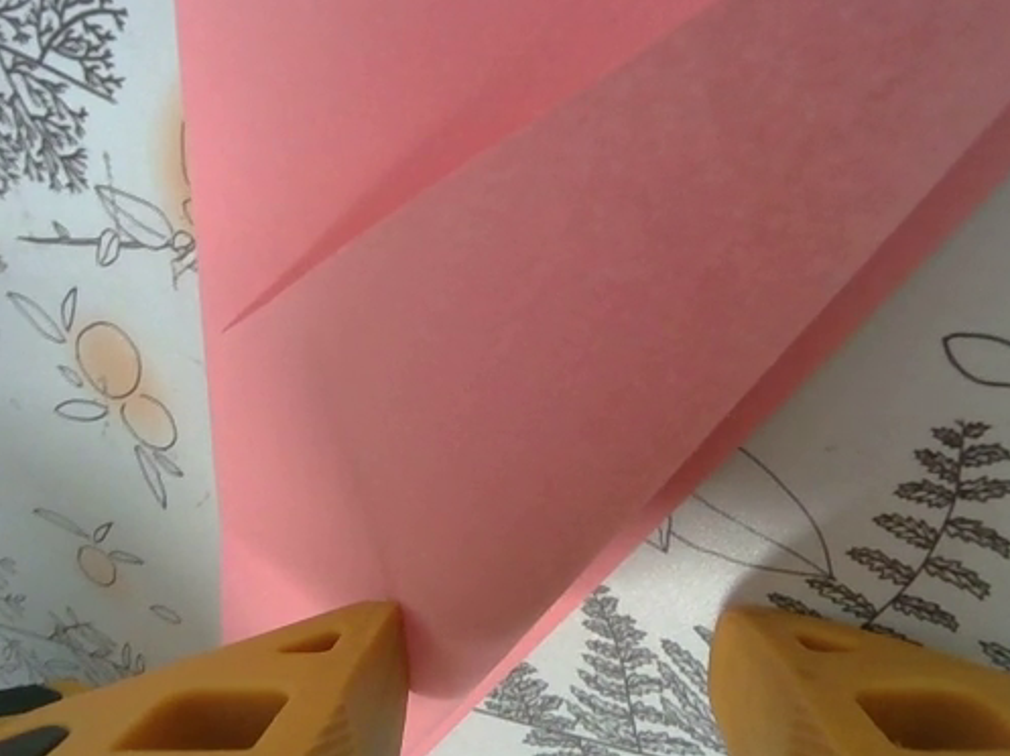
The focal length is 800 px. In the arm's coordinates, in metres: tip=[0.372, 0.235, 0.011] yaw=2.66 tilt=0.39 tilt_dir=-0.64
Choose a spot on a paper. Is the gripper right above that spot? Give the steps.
Paper: at (565, 250)
Going straight down, the gripper lands at: (583, 619)
Offset right in the image ≈ 0.001 m
Offset up in the image ≈ 0.047 m
Image right, in the arm's axes = (cos(yaw), sin(yaw)) = (cos(2.66), sin(2.66)) = (-0.886, 0.463)
Image up, in the arm's axes = (-sin(yaw), cos(yaw)) = (-0.463, -0.886)
Move = offset right × image right + offset up × image up = 0.001 × (-0.886, 0.463) + 0.047 × (-0.463, -0.886) = (-0.023, -0.041) m
Goal = tip + move = (0.372, 0.235) + (-0.023, -0.041) = (0.349, 0.194) m
Length of the move = √((-0.023)² + (-0.041)²) = 0.047 m
Lined up (within 0.02 m)? 0.047 ≥ 0.02, so no
